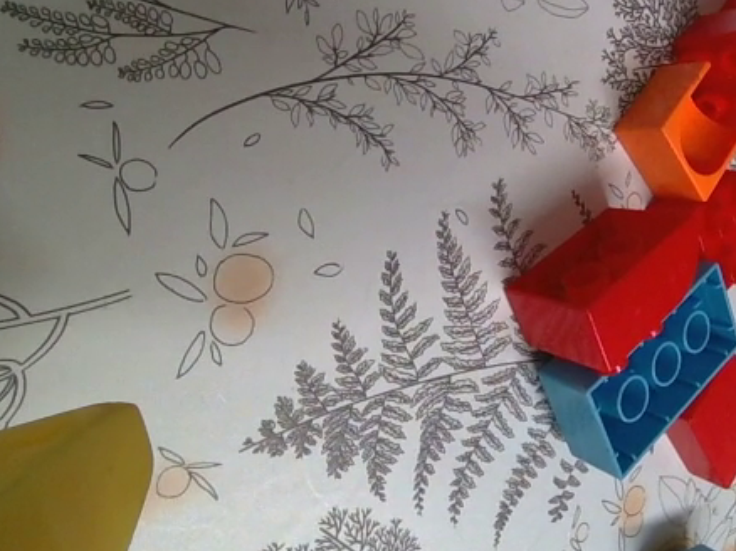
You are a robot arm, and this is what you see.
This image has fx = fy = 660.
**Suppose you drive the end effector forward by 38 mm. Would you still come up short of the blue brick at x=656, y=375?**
yes

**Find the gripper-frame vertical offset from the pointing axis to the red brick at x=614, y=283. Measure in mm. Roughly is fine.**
down: 21

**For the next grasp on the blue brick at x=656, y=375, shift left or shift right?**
right

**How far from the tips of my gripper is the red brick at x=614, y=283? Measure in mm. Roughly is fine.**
80

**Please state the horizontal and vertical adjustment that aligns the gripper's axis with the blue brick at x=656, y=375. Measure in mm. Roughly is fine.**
right: 56, down: 63

